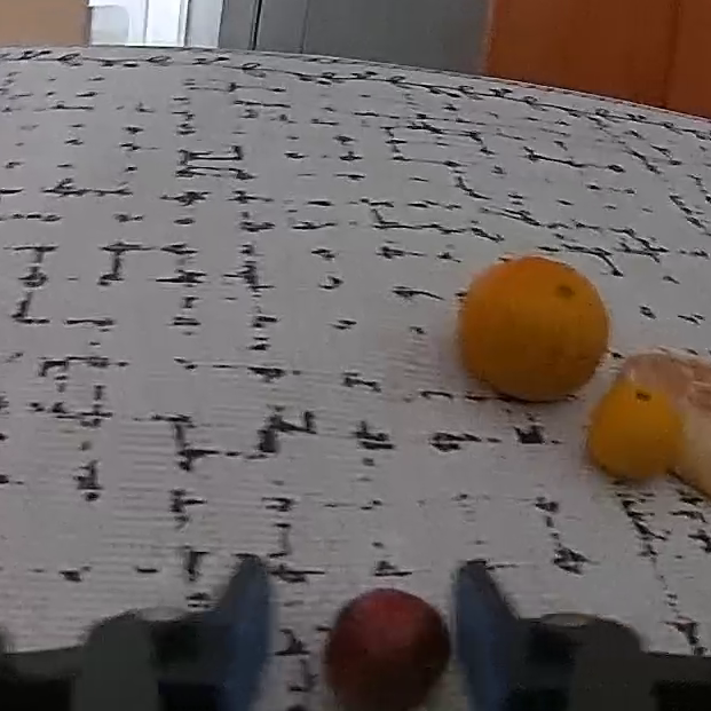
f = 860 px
**Question:** Can you tell me which is farther away, the red fruit or the patterned white cloth?
**Answer:** It's the patterned white cloth.

**Question:** 50 mm of clearance, enough for the red fruit?
**Answer:** yes

**Question:** Camera-to-small orange at (633, 439) range?
**Answer:** Close to 211 mm.

